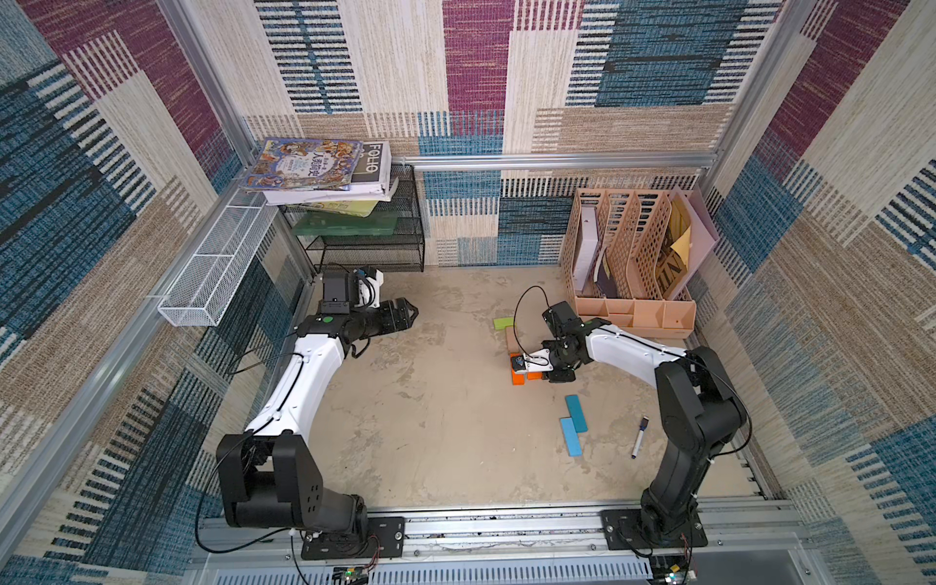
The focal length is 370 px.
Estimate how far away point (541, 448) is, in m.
0.863
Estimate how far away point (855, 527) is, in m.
0.657
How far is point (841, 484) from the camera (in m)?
0.678
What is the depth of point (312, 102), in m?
0.846
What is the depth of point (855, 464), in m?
0.650
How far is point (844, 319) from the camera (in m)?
0.659
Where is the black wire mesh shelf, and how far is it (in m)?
(384, 233), 0.961 m
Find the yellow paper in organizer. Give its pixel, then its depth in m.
(682, 246), 0.922 m
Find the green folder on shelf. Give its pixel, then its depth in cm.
(321, 223), 99.5 cm
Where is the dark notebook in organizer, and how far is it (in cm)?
(608, 288), 111.8 cm
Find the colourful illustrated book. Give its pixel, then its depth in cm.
(278, 163), 83.4 cm
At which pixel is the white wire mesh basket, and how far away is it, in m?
(200, 296), 0.711 m
